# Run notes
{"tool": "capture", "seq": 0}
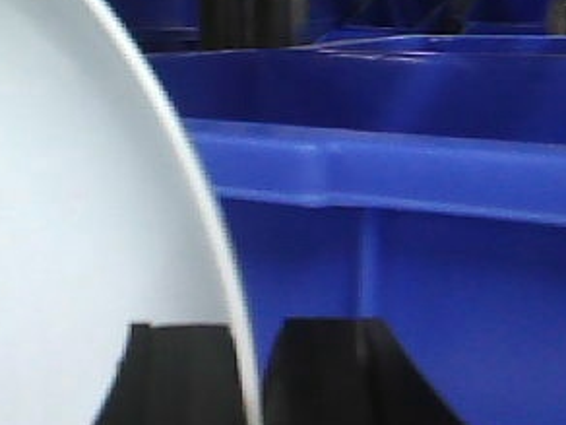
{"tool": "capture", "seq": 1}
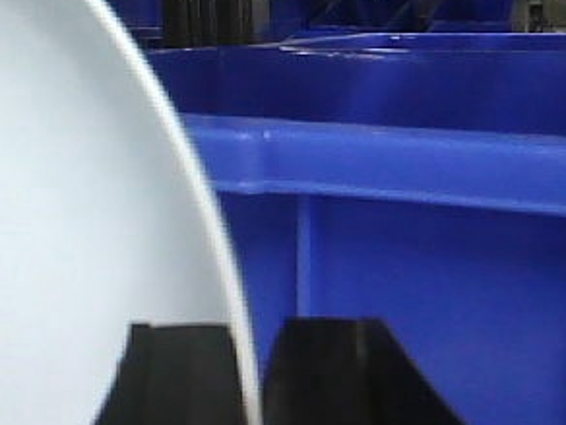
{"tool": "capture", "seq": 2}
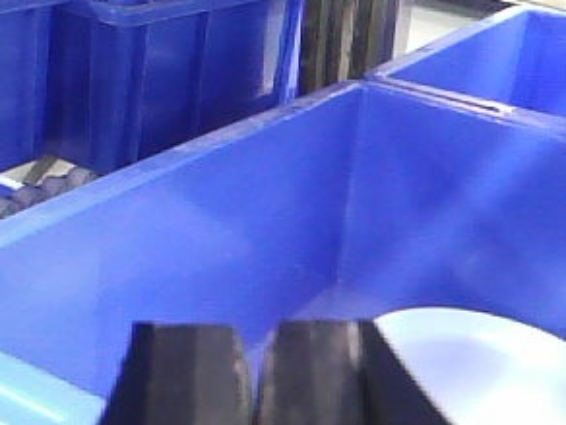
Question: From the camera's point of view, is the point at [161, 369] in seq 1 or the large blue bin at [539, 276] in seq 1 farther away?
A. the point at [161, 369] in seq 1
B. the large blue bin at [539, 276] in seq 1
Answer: B

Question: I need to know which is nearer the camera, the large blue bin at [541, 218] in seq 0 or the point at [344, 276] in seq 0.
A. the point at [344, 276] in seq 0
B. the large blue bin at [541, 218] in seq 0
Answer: B

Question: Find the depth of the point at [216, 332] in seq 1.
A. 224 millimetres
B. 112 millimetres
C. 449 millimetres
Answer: B

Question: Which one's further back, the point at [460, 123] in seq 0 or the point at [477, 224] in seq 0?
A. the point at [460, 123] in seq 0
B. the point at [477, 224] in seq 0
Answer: A

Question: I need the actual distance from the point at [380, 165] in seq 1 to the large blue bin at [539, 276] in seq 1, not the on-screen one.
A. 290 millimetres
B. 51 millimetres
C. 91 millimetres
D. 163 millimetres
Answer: B

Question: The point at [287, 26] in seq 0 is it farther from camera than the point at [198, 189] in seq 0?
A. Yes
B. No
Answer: A

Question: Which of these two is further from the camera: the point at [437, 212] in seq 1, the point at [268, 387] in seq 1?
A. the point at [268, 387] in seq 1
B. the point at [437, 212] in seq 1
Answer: B

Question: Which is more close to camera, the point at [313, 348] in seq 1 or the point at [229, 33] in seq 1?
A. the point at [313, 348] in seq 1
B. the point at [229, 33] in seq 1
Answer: A

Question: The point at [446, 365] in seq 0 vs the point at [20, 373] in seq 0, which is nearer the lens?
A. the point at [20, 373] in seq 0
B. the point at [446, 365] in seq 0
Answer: A

